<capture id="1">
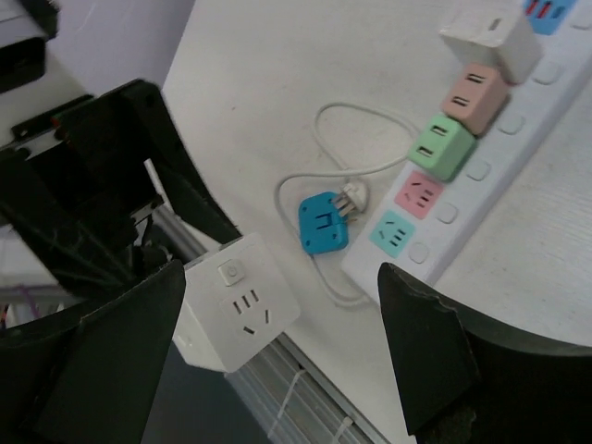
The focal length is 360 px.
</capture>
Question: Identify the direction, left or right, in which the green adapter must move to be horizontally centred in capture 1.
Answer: left

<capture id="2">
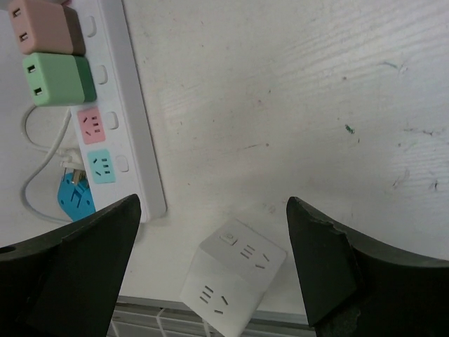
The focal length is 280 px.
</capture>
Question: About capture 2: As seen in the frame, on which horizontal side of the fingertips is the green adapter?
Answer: left

